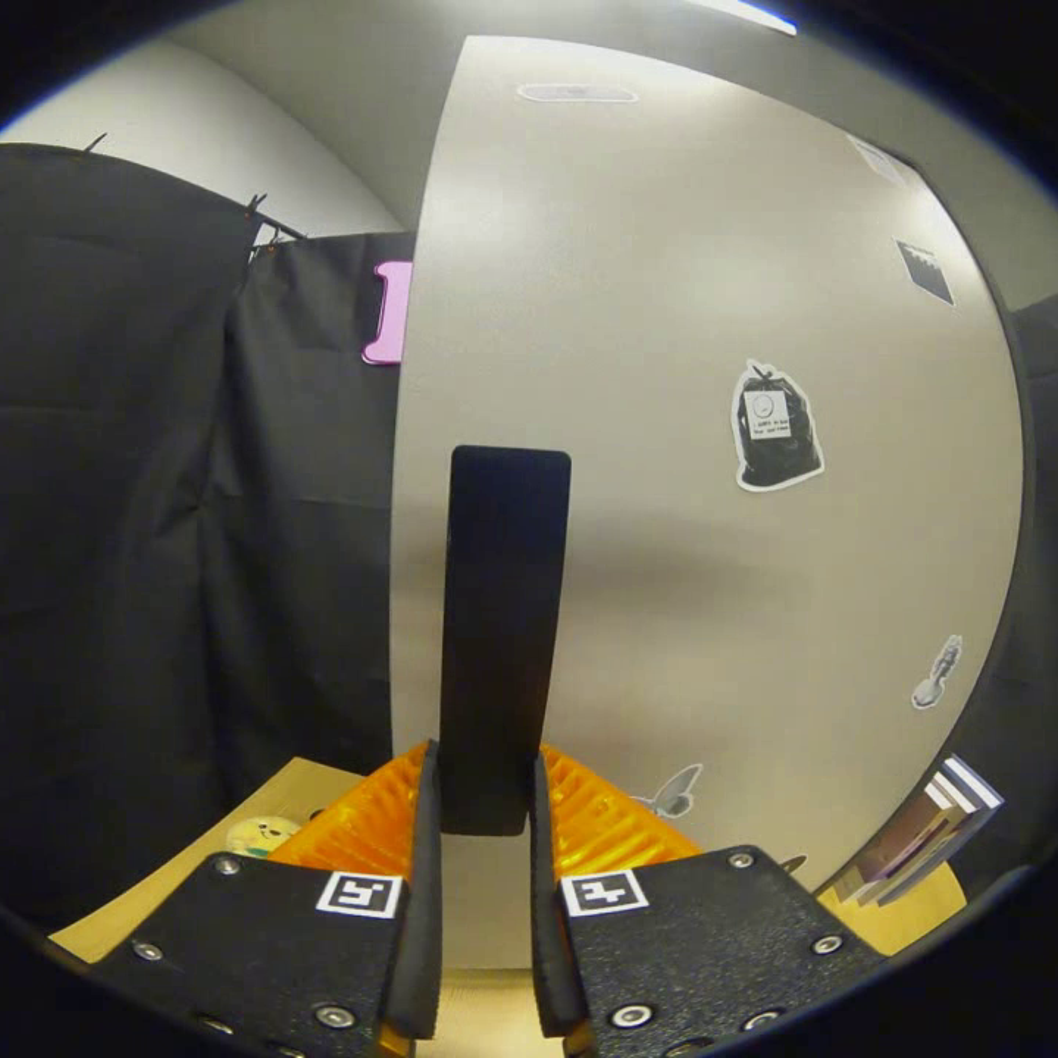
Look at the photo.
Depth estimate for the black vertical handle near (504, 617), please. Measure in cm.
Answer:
12.5 cm
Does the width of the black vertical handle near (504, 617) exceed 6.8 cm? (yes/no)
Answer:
no
